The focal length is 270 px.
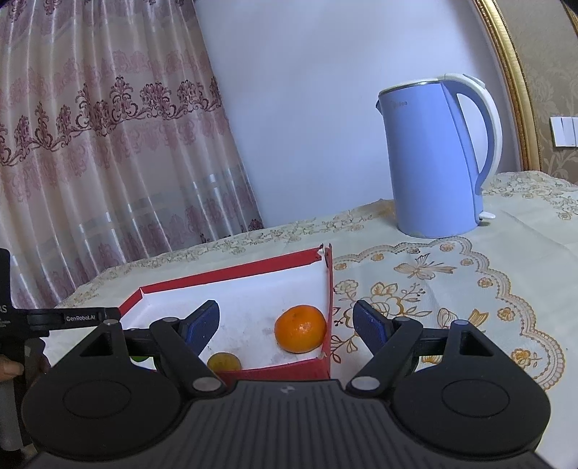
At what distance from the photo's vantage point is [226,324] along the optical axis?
304mm

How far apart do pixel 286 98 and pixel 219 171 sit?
0.498 m

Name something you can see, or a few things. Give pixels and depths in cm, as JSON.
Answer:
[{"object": "smaller yellow-green fruit", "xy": [224, 362], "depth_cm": 20.4}, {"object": "blue kettle", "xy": [433, 158], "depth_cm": 32.3}, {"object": "embroidered tablecloth", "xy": [469, 288], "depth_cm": 22.5}]

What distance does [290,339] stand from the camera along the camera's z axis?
21.6 centimetres

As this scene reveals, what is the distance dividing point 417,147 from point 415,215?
0.332 feet

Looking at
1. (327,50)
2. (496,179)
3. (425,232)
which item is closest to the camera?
(425,232)

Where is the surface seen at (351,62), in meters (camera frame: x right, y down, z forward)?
(0.243, -0.665, 0.831)

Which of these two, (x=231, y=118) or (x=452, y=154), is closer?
(x=452, y=154)

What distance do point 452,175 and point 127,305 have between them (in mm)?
524

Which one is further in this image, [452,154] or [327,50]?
[327,50]

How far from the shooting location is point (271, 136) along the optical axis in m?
1.183

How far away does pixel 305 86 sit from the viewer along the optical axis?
98.1 centimetres

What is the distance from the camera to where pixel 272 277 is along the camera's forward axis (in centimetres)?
36.1

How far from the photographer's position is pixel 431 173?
33.2cm

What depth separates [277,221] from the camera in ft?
4.506

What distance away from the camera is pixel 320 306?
0.934 feet

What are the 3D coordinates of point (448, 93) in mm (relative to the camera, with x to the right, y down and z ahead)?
(224, -204, 285)

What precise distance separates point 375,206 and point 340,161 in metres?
0.541
